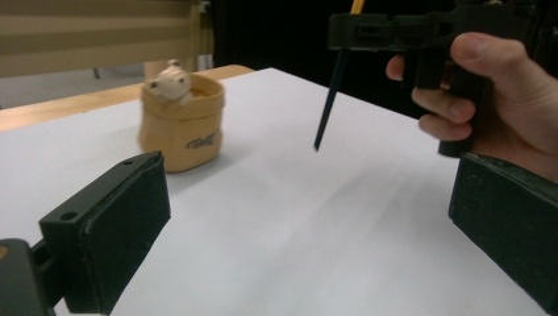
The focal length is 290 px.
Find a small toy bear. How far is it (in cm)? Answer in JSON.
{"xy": [169, 86], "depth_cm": 23.0}
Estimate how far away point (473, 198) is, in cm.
8.5
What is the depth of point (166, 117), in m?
0.25
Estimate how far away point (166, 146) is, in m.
0.27
